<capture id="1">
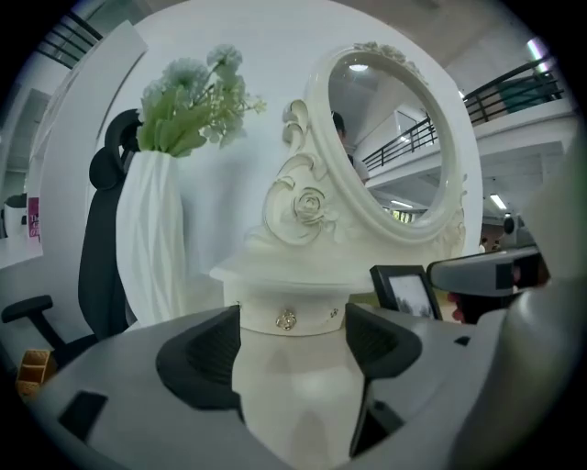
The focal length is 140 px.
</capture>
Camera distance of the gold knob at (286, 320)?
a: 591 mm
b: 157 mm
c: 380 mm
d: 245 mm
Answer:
b
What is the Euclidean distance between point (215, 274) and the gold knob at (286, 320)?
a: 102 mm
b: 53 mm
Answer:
a
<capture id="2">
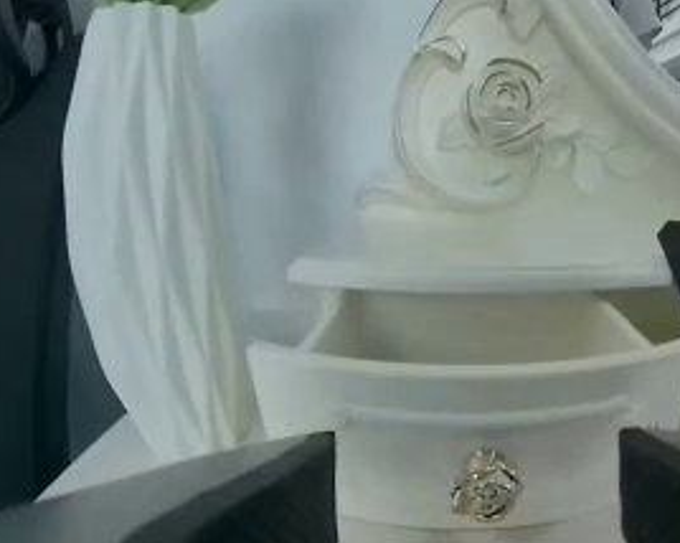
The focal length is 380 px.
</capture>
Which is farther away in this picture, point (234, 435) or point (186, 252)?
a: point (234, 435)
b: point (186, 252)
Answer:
a
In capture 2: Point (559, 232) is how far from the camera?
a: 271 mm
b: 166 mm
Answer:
a
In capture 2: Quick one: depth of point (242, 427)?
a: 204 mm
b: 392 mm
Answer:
a
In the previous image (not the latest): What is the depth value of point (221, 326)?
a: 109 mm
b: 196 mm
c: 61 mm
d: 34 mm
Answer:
c
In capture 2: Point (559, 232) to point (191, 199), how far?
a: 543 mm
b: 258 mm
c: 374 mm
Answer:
b
